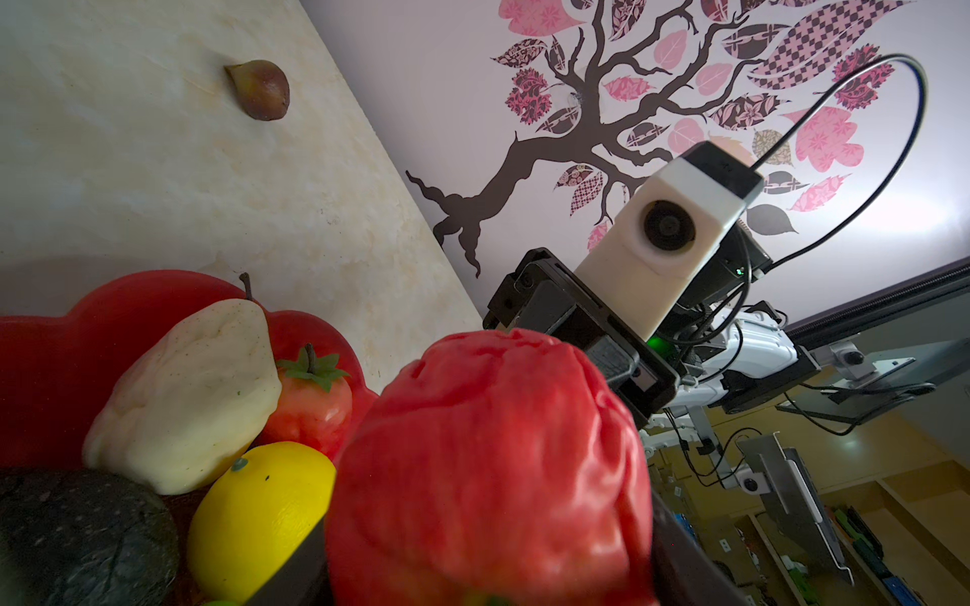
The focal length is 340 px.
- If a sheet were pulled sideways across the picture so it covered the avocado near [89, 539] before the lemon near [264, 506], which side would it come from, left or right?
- left
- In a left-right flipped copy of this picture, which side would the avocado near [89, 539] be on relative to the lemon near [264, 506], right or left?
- right
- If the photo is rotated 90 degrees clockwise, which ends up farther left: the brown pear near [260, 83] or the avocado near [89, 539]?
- the avocado
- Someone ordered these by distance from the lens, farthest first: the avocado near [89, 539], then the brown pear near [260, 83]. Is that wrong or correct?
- wrong
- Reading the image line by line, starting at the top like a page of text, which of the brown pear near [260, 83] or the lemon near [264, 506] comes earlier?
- the brown pear
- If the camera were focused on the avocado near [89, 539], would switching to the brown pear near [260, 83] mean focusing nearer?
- no
